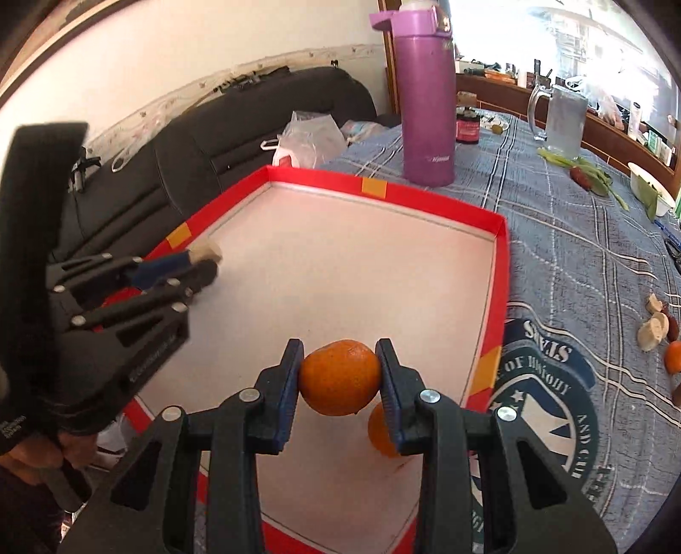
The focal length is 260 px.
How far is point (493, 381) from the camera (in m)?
0.10
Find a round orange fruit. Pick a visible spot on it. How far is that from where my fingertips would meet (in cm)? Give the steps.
Where the fingertips would meet: at (339, 353), depth ≈ 12.9 cm
Round orange fruit: at (339, 377), depth ≈ 9.2 cm
Forward = object depth - fingertip depth = 9.2 - 12.9 = -3.7 cm
Right of the fingertips ≈ 0.0 cm
Down from the fingertips ≈ -0.1 cm
Total distance = √(forward² + right² + down²) = √((-3.7)² + 0.0² + (-0.1)²) = 3.7 cm
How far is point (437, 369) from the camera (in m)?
0.14
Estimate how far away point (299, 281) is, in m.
0.19
